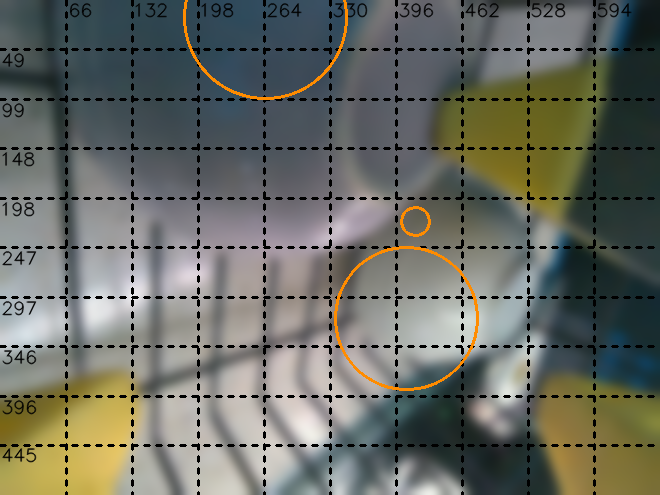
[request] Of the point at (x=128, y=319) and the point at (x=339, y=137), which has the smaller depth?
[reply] Pretty sure it's the point at (x=339, y=137).
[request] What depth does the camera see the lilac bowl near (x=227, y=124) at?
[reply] Maybe 8.1 cm.
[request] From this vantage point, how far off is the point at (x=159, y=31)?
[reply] The depth is 7.8 cm.
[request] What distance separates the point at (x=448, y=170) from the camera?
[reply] Maybe 22.1 cm.
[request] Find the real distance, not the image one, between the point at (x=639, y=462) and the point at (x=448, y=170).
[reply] I'd say 17.6 cm.
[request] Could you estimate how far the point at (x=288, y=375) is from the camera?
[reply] About 24.4 cm.
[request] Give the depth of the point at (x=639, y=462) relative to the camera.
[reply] 6.3 cm from the camera.
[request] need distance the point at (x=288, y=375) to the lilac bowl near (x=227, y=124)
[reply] That's roughly 19.2 cm.
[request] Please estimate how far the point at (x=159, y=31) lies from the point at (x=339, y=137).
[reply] I'd say 4.1 cm.
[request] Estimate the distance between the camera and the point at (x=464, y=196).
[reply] Estimated at 20.4 cm.
